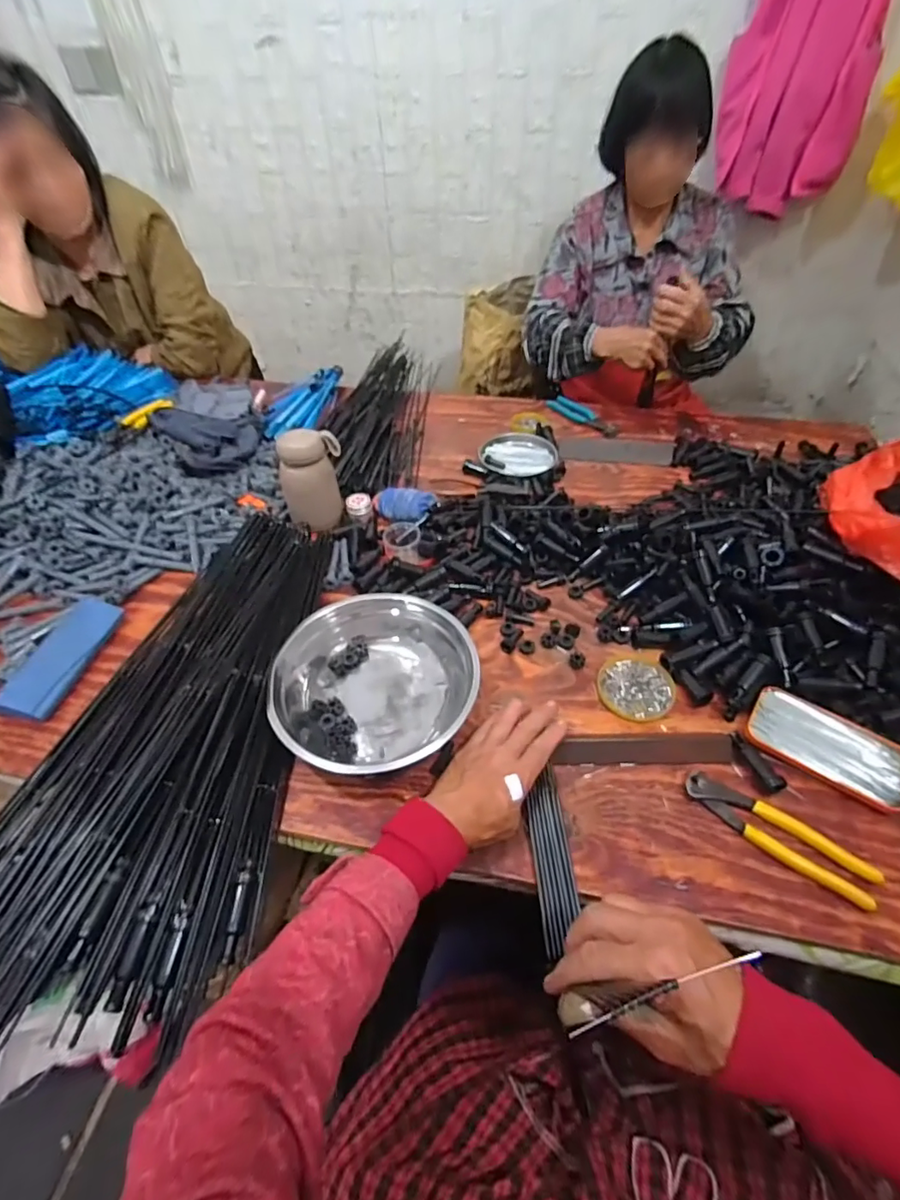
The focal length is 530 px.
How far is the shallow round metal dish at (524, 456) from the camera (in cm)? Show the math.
Edge pixels: (478, 457), (559, 457)
Actual size across the view: about 14.4 cm
Apparent size = 559 - 478 = 81 px
Depth = focal length * actual size / apparent size = 530 * 14.4 / 81 = 94.2 cm
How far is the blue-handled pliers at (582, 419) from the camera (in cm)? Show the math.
Edge pixels: (545, 400), (617, 431)
Actual size across the view: about 15.5 cm
Apparent size = sqrt((617 - 545)^2 + (431 - 400)^2) = 78 px
Depth = focal length * actual size / apparent size = 530 * 15.5 / 78 = 105.3 cm
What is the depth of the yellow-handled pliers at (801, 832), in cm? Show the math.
Edge pixels: (684, 783), (877, 903)
Actual size across the view: about 21.0 cm
Apparent size = sqrt((877 - 684)^2 + (903 - 783)^2) = 227 px
Depth = focal length * actual size / apparent size = 530 * 21.0 / 227 = 49.0 cm
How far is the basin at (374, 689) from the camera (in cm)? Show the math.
Edge pixels: (267, 686), (479, 686)
Actual size across the view: about 23.1 cm
Apparent size = 479 - 267 = 212 px
Depth = focal length * actual size / apparent size = 530 * 23.1 / 212 = 57.8 cm
